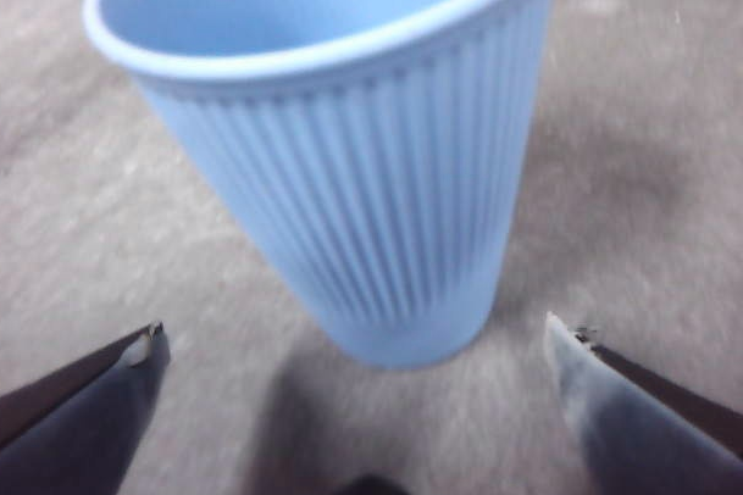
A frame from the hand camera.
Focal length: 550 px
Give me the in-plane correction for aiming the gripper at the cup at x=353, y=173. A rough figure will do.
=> left by 0 inches / up by 2 inches
